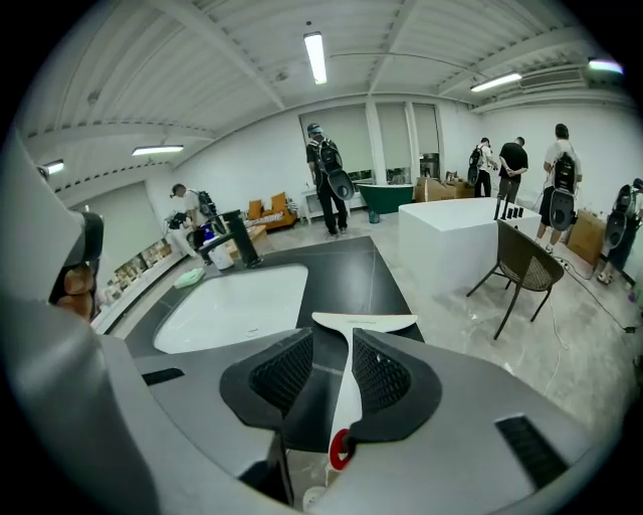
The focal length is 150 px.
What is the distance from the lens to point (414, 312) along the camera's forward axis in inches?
39.79

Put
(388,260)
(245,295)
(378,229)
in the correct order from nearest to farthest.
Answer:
(245,295)
(388,260)
(378,229)

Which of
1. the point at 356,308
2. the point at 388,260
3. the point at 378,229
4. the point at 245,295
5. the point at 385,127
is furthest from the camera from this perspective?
the point at 385,127

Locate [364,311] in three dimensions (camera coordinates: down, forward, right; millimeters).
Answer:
(88, 231, 58)

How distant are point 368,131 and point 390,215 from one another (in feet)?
7.030

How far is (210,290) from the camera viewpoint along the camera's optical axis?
1.345 ft

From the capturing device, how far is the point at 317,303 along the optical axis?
0.268 m

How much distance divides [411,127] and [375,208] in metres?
2.269

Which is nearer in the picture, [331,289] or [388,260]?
[331,289]

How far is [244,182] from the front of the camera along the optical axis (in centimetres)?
330.0

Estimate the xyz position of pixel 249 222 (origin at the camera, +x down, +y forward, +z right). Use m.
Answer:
(-0.791, 3.314, -1.855)

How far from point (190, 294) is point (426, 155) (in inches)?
189.95

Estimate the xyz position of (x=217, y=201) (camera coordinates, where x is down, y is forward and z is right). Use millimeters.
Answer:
(-1488, 3476, -3016)

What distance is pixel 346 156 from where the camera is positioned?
3231 millimetres

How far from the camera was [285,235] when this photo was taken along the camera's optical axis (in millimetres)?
3055

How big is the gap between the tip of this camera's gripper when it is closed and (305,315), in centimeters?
15.1

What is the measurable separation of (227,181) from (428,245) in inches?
173.97

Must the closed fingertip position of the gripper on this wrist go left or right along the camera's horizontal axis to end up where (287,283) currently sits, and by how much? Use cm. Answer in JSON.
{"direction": "left", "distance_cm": 9.6}

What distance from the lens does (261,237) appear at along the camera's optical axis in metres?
2.137

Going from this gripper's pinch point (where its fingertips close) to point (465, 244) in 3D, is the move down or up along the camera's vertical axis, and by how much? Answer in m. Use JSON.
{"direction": "up", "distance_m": 0.130}

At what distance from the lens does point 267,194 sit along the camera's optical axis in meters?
3.473

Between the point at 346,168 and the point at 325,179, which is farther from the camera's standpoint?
the point at 346,168

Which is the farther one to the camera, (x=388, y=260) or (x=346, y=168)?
(x=346, y=168)

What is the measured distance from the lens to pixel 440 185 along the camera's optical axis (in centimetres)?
259.8

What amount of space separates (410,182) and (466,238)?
11.500ft

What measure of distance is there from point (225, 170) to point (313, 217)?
2626 millimetres

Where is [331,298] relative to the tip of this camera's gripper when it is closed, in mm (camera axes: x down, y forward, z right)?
(24, 166, 13)
